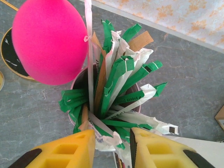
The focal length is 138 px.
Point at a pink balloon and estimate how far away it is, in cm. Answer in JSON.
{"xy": [48, 38], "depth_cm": 11.5}
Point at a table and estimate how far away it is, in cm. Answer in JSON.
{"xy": [189, 77], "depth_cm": 45.8}
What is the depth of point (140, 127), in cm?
13.5
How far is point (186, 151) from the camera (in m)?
0.061
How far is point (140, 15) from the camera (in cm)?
48.3
